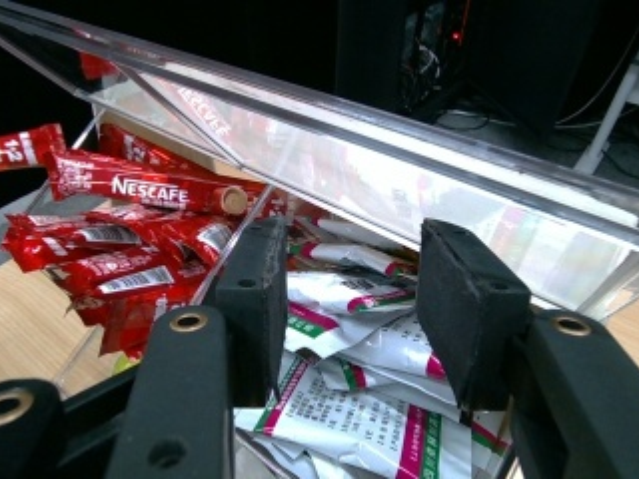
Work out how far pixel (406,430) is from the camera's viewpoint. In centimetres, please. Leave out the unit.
15.5
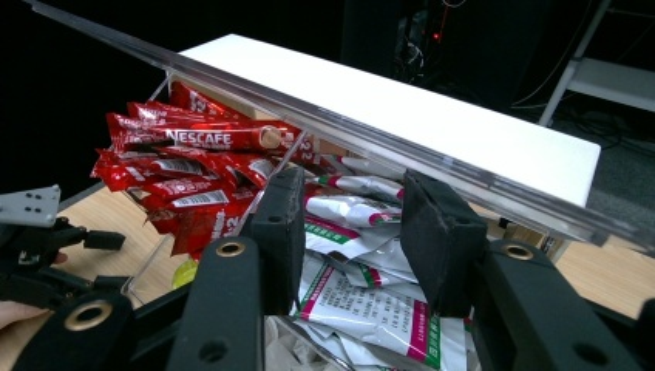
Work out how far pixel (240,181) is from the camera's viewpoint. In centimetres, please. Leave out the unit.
19.1
